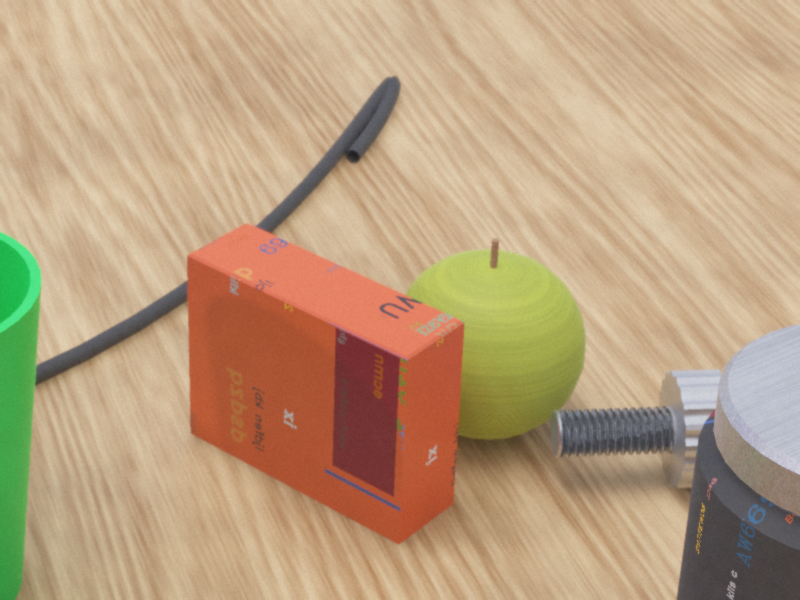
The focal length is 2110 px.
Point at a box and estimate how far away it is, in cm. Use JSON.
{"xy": [324, 380], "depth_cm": 64.8}
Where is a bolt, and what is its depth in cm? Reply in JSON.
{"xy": [645, 426], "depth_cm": 67.7}
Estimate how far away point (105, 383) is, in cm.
72.8
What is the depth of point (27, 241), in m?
0.808
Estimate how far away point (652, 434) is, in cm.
67.6
